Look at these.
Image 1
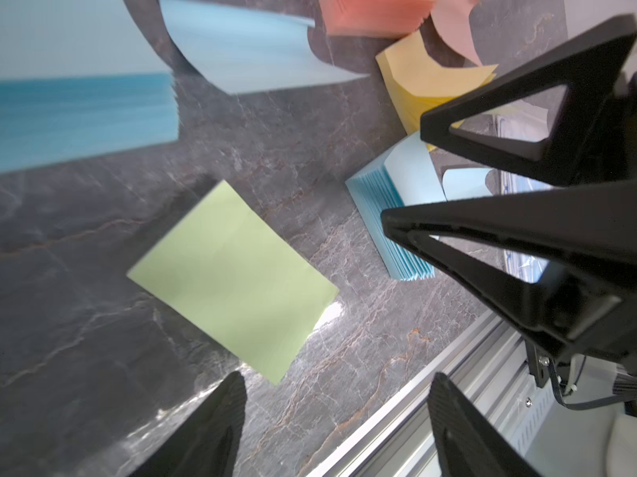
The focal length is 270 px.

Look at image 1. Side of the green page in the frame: left.
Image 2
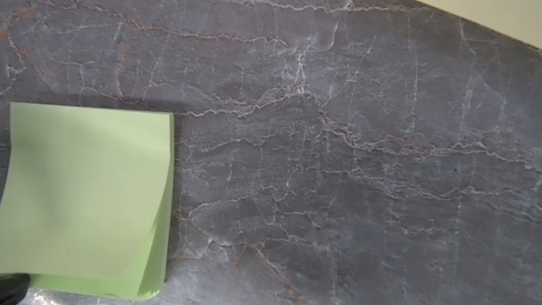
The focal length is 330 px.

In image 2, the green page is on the left.
